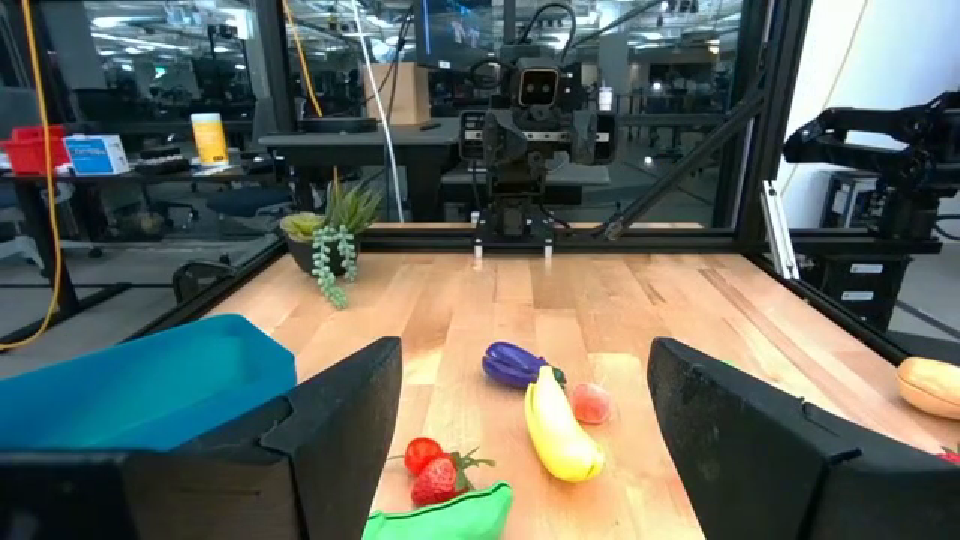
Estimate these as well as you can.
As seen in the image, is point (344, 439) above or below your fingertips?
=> Point (344, 439) appears below the fingertips in the image.
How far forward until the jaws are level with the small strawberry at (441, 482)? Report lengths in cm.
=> Something like 12.9cm.
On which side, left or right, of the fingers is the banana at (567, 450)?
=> Right!
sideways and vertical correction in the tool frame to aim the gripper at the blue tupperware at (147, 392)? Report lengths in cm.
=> Aligning the claw with the blue tupperware at (147, 392) in the gripper frame takes 27.3cm left and 15.8cm down.
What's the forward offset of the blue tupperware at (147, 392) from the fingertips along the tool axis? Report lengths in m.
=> Around 0.223m to go.
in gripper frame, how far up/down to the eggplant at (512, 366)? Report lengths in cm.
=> For the arm to point straight at the eggplant at (512, 366), its up/down shift in gripper coordinates is 15.4cm down.
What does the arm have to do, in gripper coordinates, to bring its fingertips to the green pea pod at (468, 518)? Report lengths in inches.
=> The hand-frame displacement from the fingertips to the green pea pod at (468, 518) is 0.7in left, 5.9in down and 3.9in forward.
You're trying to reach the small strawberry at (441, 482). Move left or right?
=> Left.
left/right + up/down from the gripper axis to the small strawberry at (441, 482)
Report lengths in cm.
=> It's 3.6cm left and 15.6cm down in the gripper's frame.
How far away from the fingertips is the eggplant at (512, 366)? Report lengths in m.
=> Close to 0.301m.
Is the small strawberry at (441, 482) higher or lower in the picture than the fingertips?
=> The small strawberry at (441, 482) is lower in the picture.
